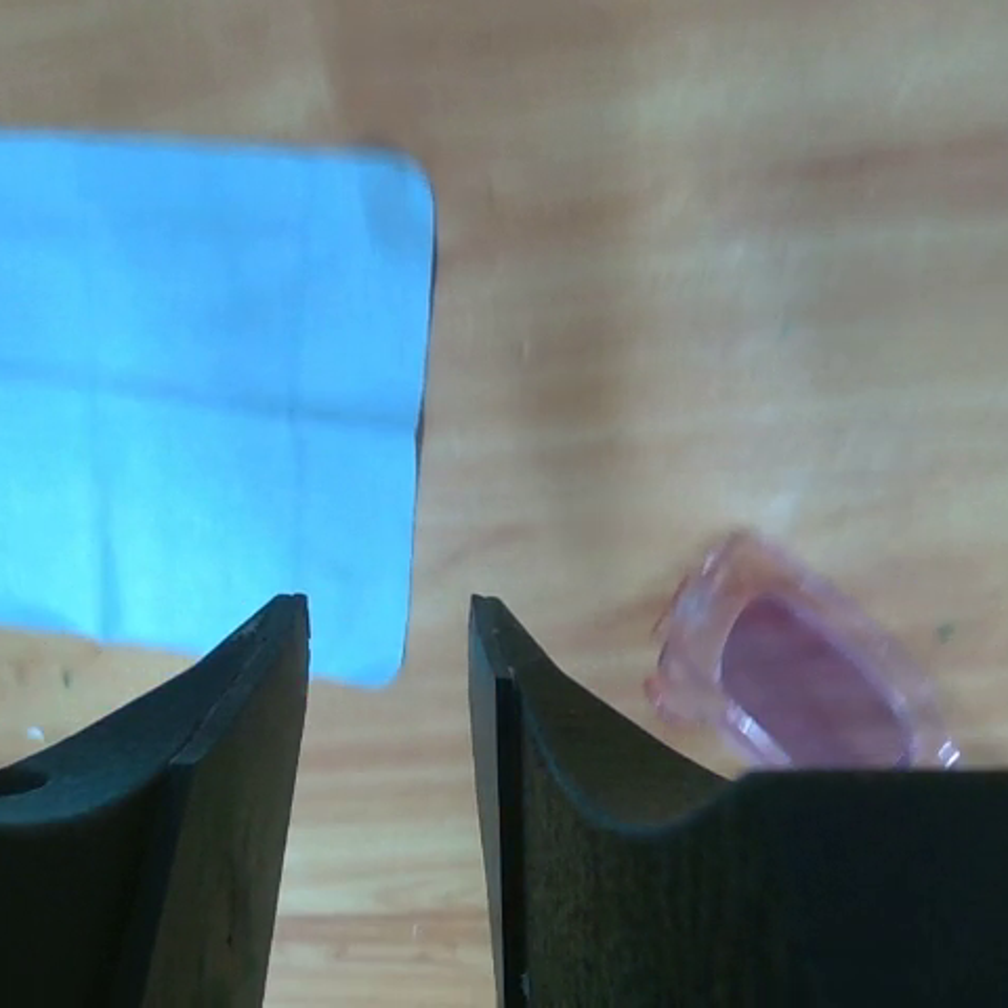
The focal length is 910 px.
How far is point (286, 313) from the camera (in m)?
0.216
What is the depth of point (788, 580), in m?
0.209
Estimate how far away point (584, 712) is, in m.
0.094
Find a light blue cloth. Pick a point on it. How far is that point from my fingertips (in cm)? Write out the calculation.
Where the fingertips would meet: at (385, 618), depth ≈ 14.9 cm
Light blue cloth: at (166, 288), depth ≈ 22.0 cm
Forward = object depth − fingertip depth = 22.0 − 14.9 = 7.1 cm
Right of the fingertips ≈ -5.6 cm
Down from the fingertips ≈ -7.1 cm
Straight-line distance = √(forward² + right² + down²) = √(7.1² + (-5.6)² + (-7.1)²) = 11.5 cm
